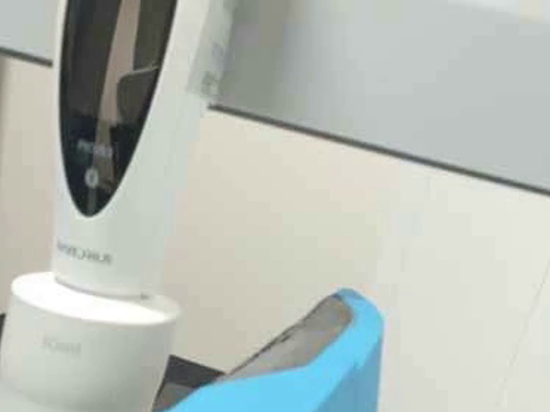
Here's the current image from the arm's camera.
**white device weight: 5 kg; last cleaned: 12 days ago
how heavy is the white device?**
5 kg

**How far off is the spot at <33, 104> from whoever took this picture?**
103.4 centimetres, roughly.

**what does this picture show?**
a blurry, tilted close-up of a white device with a glossy dark panel, next to a bright blue piece with a grey inner surface.

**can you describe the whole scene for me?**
a white upright device with a pointed, glossy dark panel stands on a wider round white base at the left. a bright blue piece with a grey inner surface sticks up near the bottom middle. behind them is a pale cream surface with a grey band above it, and the whole view is tilted and a bit blurry.

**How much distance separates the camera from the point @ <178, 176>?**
Close to 14.7 centimetres.

